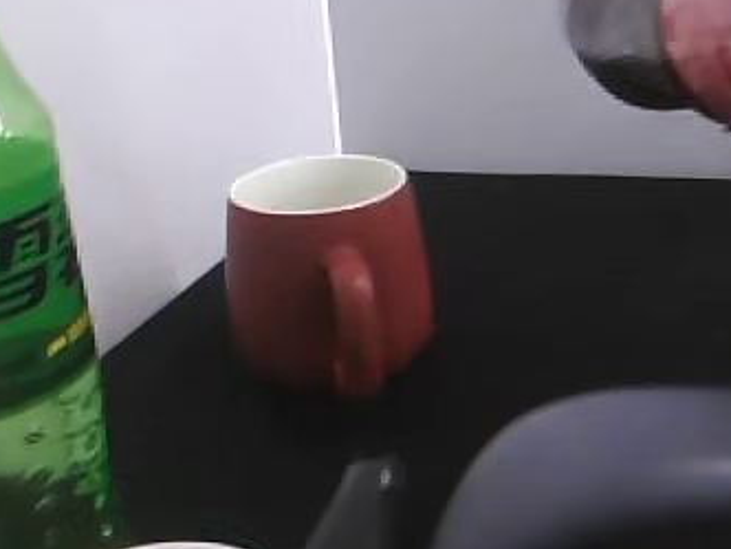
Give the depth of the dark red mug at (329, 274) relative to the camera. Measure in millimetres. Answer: I'd say 422 mm.
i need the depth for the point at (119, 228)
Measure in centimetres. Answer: Depth: 51.8 cm.
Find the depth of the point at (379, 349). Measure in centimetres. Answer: Maybe 42.9 cm.
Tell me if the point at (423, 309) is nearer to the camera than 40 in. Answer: Yes
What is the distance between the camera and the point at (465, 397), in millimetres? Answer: 436 mm, roughly.
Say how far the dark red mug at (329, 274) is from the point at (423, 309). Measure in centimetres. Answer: Around 6.0 cm.
